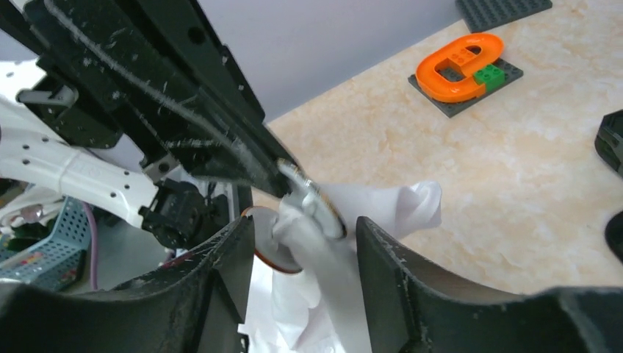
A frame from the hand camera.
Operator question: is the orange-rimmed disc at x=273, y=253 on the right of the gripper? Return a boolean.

false

